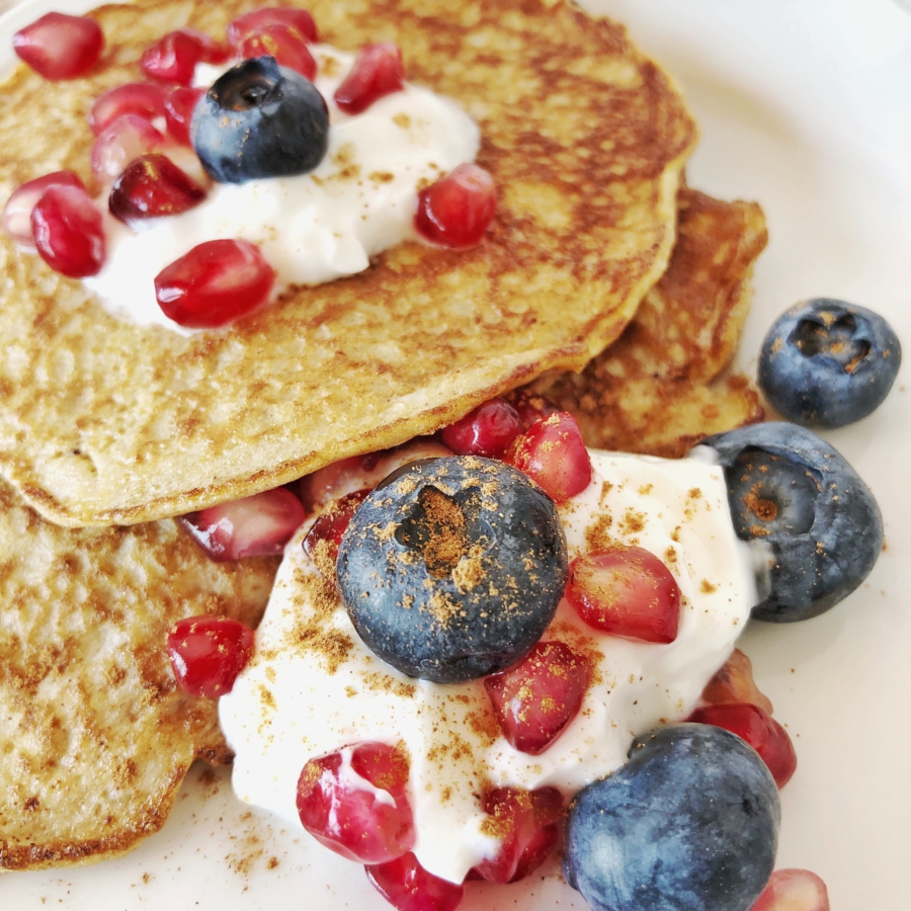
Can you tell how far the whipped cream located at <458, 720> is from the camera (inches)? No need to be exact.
4 inches
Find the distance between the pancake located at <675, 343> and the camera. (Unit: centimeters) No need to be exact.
11 centimeters
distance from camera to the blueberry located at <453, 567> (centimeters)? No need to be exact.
8 centimeters
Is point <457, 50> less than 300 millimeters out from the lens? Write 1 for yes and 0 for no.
1
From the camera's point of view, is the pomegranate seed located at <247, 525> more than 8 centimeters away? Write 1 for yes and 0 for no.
1
